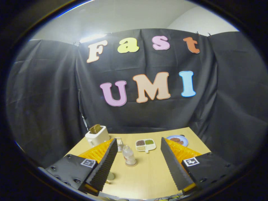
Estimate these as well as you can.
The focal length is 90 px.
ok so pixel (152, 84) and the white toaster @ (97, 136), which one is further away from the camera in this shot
pixel (152, 84)
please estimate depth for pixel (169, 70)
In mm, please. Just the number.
807
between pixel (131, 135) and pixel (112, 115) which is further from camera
pixel (112, 115)
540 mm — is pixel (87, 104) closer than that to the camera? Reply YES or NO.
NO
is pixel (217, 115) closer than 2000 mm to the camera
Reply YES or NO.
YES
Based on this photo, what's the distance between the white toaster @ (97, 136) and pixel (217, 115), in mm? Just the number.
1204
